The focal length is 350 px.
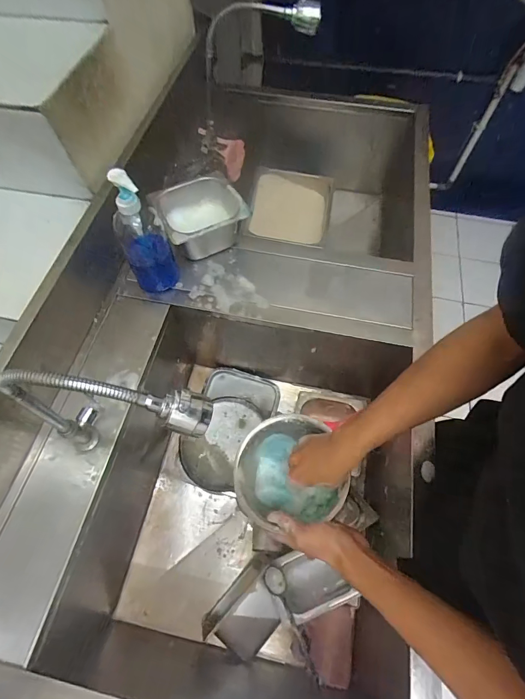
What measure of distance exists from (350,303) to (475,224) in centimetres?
181.9

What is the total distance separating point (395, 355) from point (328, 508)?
0.35 meters

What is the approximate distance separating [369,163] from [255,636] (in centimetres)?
148.2

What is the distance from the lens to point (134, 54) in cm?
101.1

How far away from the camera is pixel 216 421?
871 millimetres

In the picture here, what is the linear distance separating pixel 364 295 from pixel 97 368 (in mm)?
568

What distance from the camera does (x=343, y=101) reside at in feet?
3.86

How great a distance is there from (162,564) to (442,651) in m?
0.65

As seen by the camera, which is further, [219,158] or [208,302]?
[219,158]

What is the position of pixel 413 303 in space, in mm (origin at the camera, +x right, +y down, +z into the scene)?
(318, -96, 736)

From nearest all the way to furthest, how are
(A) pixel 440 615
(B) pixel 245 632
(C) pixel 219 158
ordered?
(A) pixel 440 615
(B) pixel 245 632
(C) pixel 219 158

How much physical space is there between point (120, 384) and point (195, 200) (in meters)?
0.45

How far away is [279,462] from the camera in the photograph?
619 mm

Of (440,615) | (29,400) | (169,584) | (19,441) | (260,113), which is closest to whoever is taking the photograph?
(440,615)

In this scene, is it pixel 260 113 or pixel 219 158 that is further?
pixel 260 113

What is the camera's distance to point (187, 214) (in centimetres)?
81.8

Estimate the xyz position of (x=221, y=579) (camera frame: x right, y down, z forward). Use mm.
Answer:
(-92, 521, 791)

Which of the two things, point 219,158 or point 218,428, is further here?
point 219,158

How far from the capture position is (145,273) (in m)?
0.73

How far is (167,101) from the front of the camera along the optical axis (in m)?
1.14

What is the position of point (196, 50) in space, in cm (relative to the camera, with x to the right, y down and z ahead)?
(-21.4, -96.6, 113.1)

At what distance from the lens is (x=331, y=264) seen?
796mm

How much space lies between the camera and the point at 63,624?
69.4 cm
